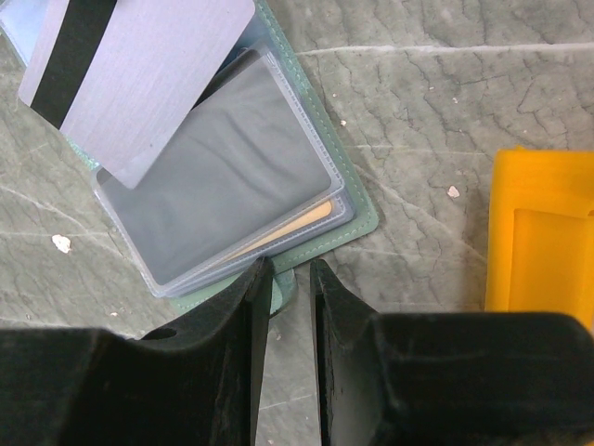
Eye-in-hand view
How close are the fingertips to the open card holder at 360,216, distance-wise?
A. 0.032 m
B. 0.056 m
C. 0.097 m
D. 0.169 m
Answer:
A.
